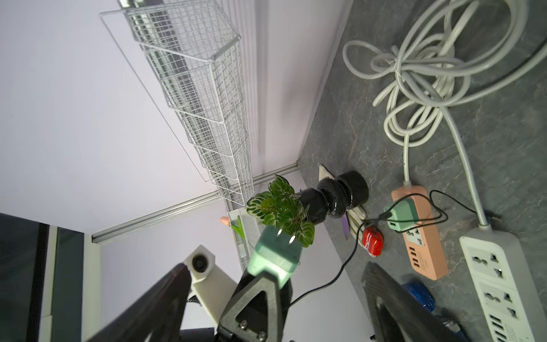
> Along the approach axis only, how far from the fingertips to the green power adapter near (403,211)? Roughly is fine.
The green power adapter near (403,211): 20 centimetres.
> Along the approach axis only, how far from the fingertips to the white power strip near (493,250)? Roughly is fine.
The white power strip near (493,250): 12 centimetres.
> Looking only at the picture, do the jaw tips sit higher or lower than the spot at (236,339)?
In the picture, the jaw tips appear higher than the spot at (236,339).
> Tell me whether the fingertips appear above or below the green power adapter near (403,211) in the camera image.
In the camera image, the fingertips are below the green power adapter near (403,211).
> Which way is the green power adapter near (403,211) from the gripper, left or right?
I'd say right.
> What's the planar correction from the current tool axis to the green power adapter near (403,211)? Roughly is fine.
Shift 22 centimetres right and 13 centimetres down.
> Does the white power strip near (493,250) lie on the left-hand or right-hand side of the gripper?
My answer: right.
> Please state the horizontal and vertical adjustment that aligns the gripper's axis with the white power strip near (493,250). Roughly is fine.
Shift 28 centimetres right and 11 centimetres down.
